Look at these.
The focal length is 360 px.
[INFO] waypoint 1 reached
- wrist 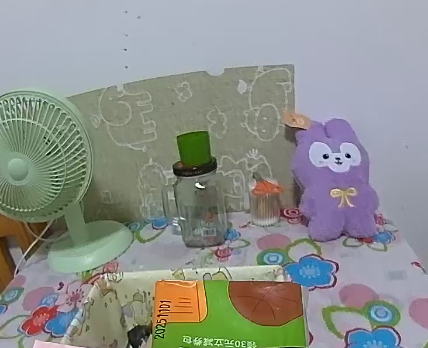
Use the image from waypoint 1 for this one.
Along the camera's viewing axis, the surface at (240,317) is 109 mm out.
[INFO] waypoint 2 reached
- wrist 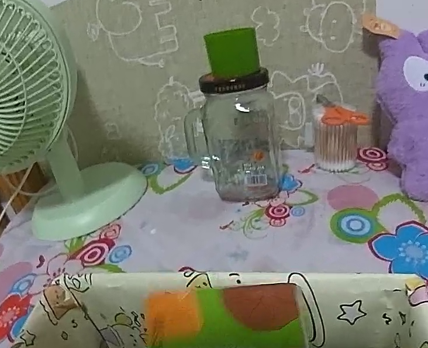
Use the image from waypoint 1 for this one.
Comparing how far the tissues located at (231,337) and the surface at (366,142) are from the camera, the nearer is the tissues located at (231,337).
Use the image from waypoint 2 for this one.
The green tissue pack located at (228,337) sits 103 mm from the camera.
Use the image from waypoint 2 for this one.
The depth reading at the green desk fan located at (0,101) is 298 mm.
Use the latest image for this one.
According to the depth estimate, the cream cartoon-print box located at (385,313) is 147 mm from the camera.
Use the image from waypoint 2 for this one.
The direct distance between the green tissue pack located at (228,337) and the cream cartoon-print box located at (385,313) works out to 91 mm.
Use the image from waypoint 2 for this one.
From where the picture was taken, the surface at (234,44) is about 344 mm away.
